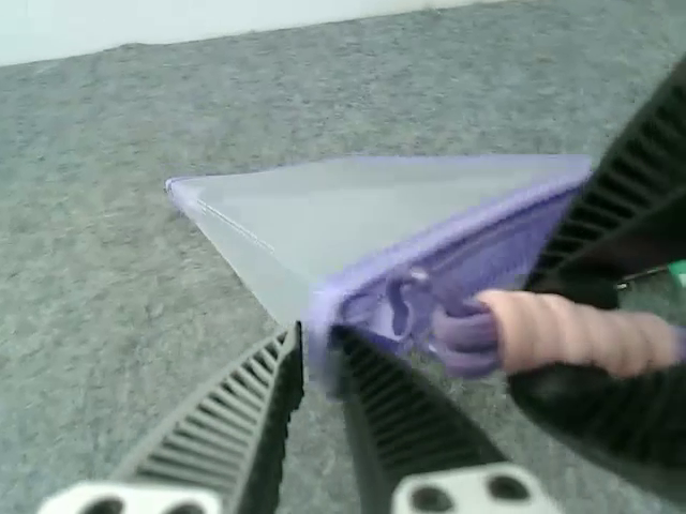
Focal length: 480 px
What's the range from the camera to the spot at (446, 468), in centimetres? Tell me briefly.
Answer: Looking through the camera, the spot at (446, 468) is about 7.8 cm away.
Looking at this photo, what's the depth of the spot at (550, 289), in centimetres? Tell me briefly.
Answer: From the viewpoint of this photo, the spot at (550, 289) is 11.8 cm away.
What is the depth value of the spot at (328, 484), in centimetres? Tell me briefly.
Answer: The spot at (328, 484) appears at a camera distance of 23.0 cm.
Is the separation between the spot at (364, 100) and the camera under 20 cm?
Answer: Nope.
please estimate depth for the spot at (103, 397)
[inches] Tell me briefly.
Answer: The spot at (103, 397) is at a depth of 10.1 in.
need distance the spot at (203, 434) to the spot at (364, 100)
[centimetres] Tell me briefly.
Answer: From the spot at (203, 434) to the spot at (364, 100) it is 33.9 cm.
